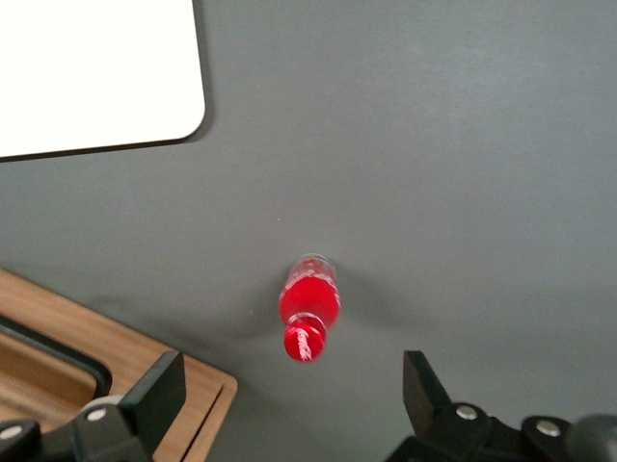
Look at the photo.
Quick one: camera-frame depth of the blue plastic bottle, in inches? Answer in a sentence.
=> I don't see any blue plastic bottle in this image.
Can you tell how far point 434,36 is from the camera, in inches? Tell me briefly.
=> The z-distance from the camera to point 434,36 is 15.3 in.
